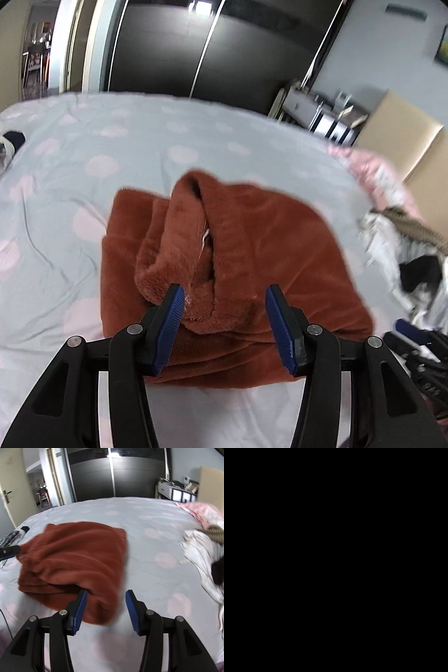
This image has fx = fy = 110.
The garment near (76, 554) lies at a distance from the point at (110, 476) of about 1.769 meters.
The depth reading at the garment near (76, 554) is 0.204 meters.
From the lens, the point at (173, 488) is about 0.790 meters away.
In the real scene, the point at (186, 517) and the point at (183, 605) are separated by 0.608 meters, point to point.
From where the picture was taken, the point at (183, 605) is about 0.192 meters away.
